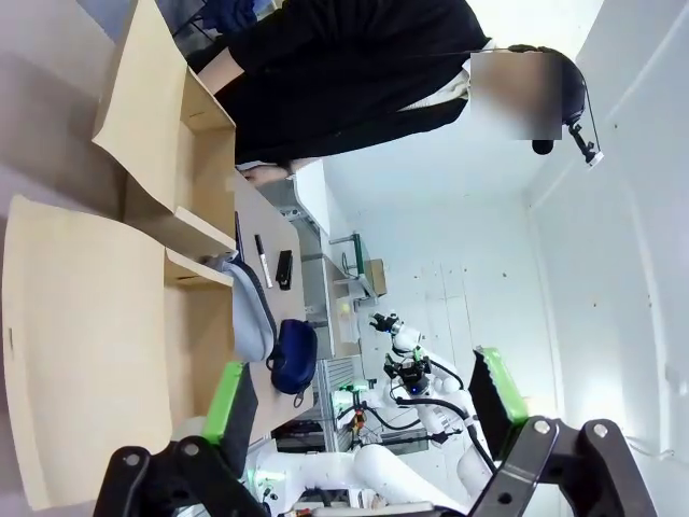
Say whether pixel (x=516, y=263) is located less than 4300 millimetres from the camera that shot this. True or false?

true

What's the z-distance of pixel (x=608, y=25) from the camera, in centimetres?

approximately 160.2 centimetres

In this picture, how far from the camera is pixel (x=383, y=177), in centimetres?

approximately 317.4 centimetres

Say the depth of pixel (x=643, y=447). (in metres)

approximately 1.578 metres

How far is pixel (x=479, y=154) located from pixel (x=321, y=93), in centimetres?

approximately 244.8 centimetres

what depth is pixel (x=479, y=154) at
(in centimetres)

approximately 290.5 centimetres

